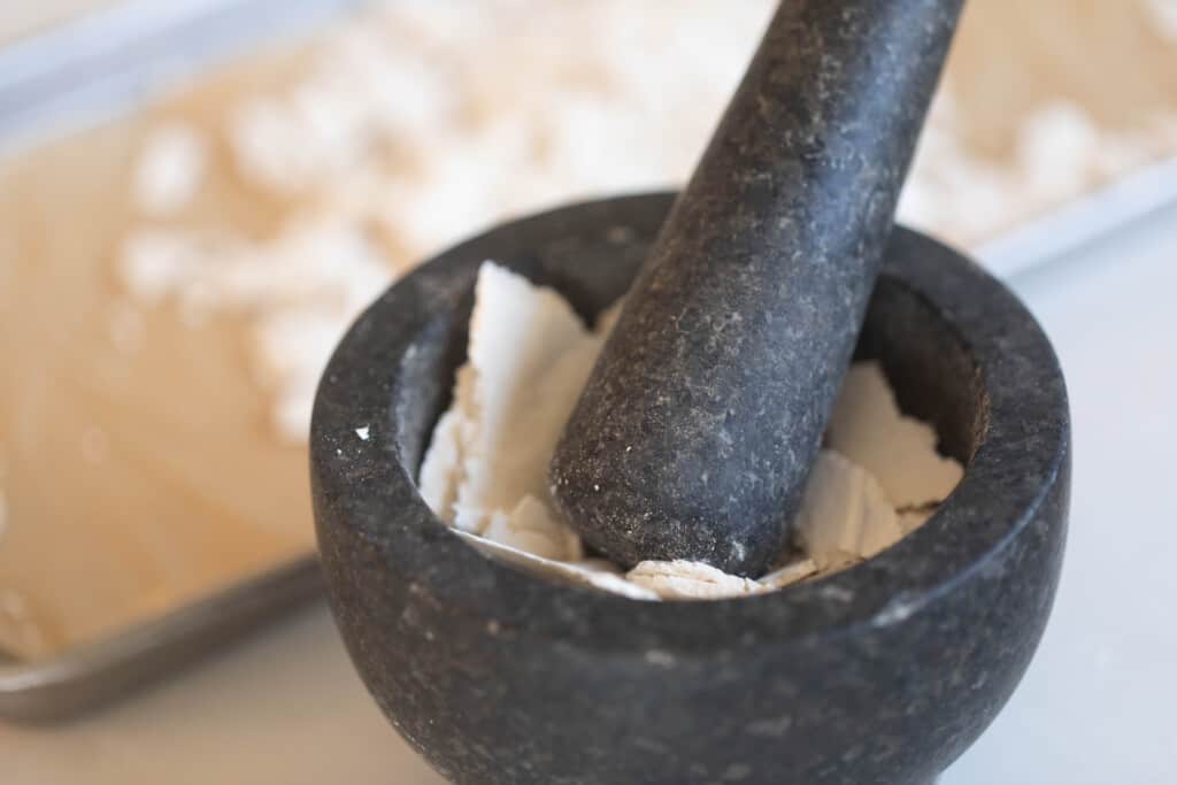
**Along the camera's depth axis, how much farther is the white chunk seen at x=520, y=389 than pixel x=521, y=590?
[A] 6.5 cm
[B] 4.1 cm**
[A]

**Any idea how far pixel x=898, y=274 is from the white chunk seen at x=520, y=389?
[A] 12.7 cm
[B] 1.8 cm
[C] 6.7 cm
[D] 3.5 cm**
[C]

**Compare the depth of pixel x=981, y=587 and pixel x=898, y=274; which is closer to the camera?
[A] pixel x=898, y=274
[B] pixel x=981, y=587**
[B]

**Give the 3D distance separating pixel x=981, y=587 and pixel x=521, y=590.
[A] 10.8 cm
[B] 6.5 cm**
[B]

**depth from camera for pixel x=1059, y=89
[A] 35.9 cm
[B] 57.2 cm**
[B]

